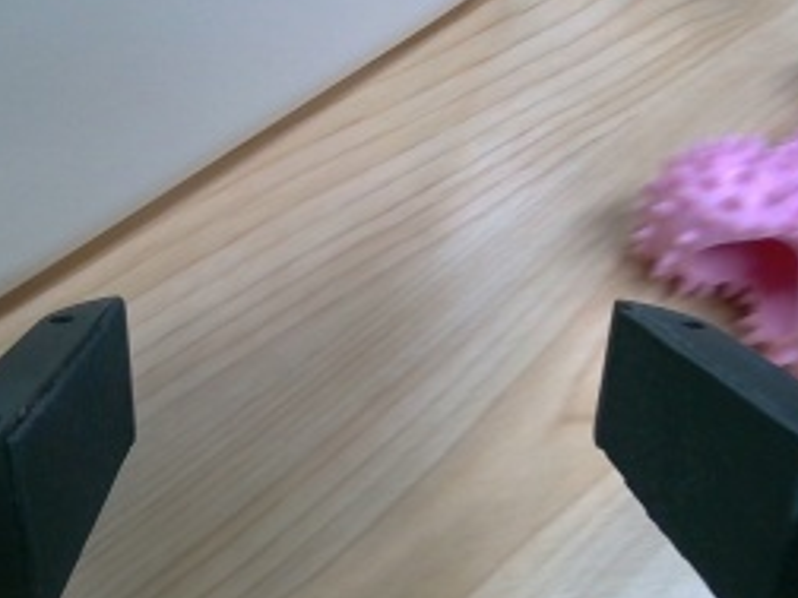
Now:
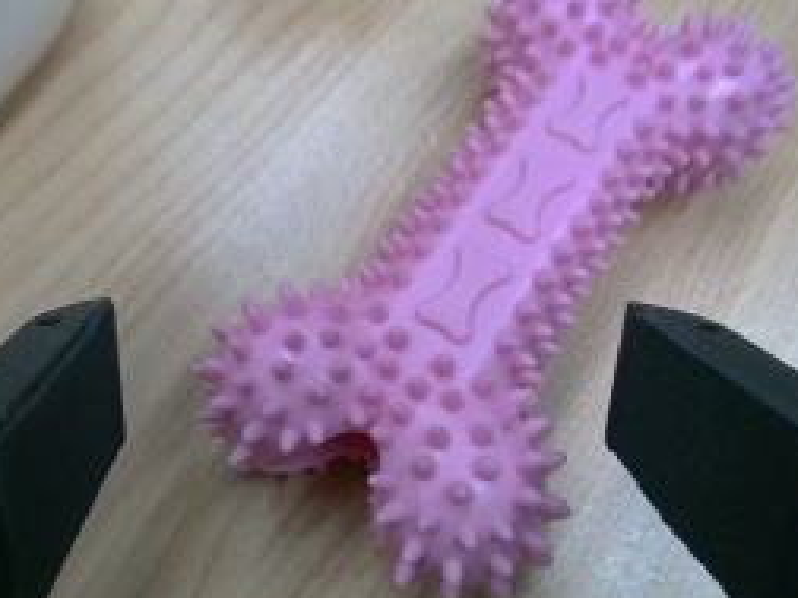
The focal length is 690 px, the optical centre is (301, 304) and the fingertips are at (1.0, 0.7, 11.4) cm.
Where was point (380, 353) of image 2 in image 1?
out of view
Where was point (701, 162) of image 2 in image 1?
out of view
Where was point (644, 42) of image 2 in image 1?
out of view
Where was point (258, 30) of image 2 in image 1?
[641, 10]
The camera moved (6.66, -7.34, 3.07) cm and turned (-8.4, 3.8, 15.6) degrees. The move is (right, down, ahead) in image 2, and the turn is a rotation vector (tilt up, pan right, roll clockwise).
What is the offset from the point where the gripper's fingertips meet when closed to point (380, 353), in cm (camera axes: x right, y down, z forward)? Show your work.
Same point in image 1: out of view, so can't triangulate
Depth: about 10.2 cm
Right of the camera = (x - centre x) * depth / focal length = (380 - 301) * 10.2 / 690 = 1.2 cm
Down from the camera = (y - centre y) * depth / focal length = (353 - 304) * 10.2 / 690 = 0.7 cm
Offset = (right, down, depth) - fingertips = (1.2, 0.7, 10.2) - (1.0, 0.7, 11.4) = (0.2, 0.0, -1.2) cm
Between the fingers? yes
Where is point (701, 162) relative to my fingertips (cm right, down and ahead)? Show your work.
Same point in image 1: out of view, so can't triangulate
Depth: about 11.9 cm
Right of the camera = (x - centre x) * depth / focal length = (701 - 301) * 11.9 / 690 = 6.9 cm
Down from the camera = (y - centre y) * depth / focal length = (162 - 304) * 11.9 / 690 = -2.4 cm
Offset = (right, down, depth) - fingertips = (6.9, -2.4, 11.9) - (1.0, 0.7, 11.4) = (5.9, -3.1, 0.5) cm
Between the fingers? no
